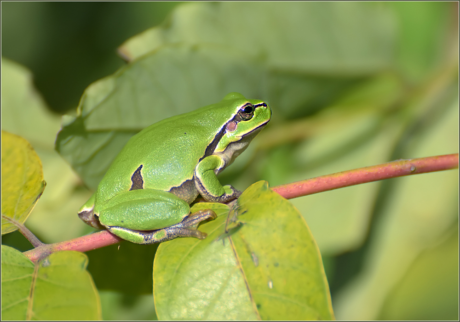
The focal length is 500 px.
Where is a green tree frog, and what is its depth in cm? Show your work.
Location: (175, 171)
Edge pixels: (97, 228), (261, 101)
Size in pixels = √((261 - 97)² + (228 - 101)²) = 207 px
True size ≈ 4.0 cm
Distance from the camera = focal length × true size / size in pixels = 500 × 4.0 / 207 = 9.7 cm
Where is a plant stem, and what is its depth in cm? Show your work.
Location: (285, 192)
Edge pixels: (25, 253), (456, 153)
Size in pixels = √((456 - 25)² + (253 - 153)²) = 442 px
True size ≈ 7.3 cm
Distance from the camera = focal length × true size / size in pixels = 500 × 7.3 / 442 = 8.3 cm
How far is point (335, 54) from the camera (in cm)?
12.7
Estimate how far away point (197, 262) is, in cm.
7.4
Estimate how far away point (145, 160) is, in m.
0.094
